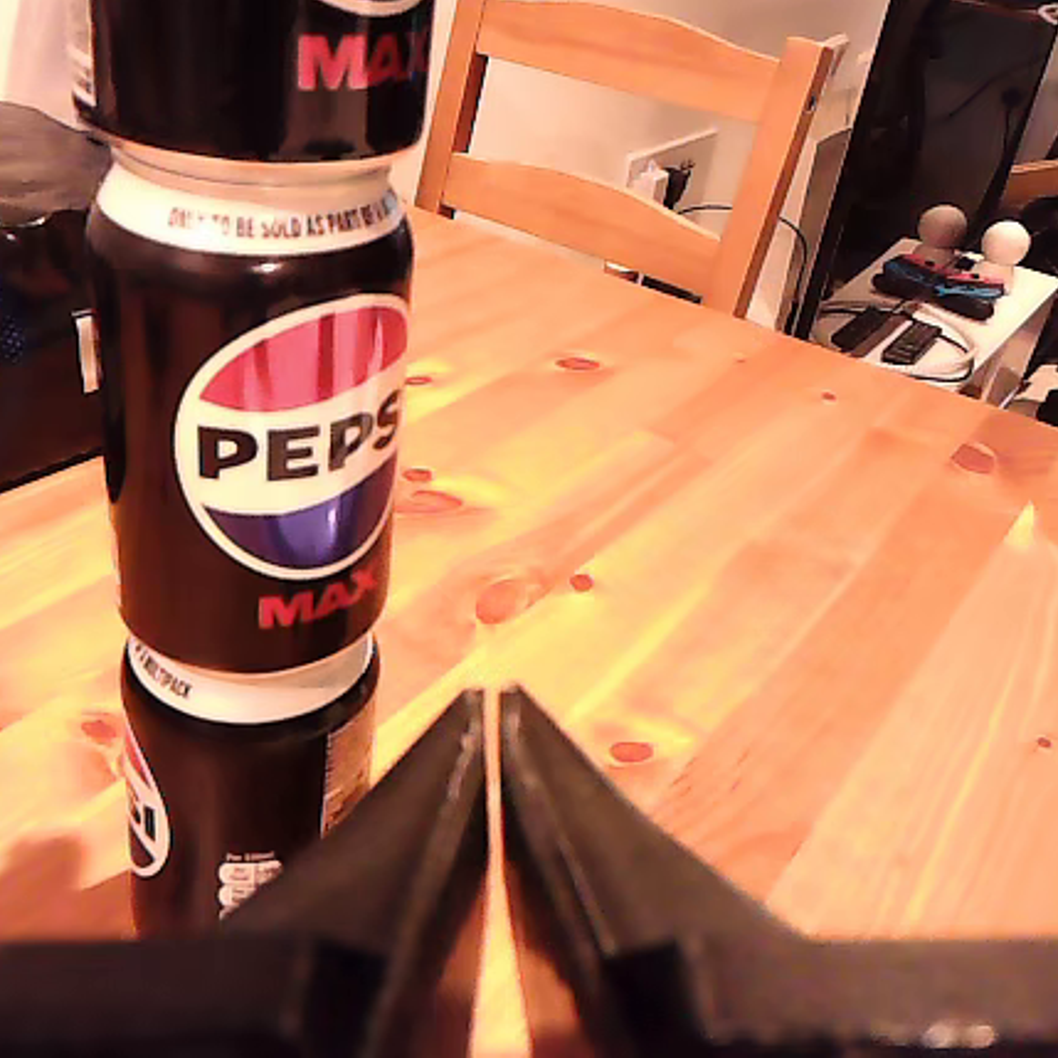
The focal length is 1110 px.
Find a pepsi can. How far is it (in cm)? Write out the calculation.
Location: (247, 11)
Edges: (67, 27), (430, 27)
Span in pixels = 430 − 67 = 363 px
Actual span ≈ 6.2 cm
Distance = focal length × actual span ÷ span in pixels = 1110 × 6.2 ÷ 363 = 19.0 cm
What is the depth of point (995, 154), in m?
2.525
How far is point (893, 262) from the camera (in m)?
1.973
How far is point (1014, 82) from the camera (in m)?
2.442
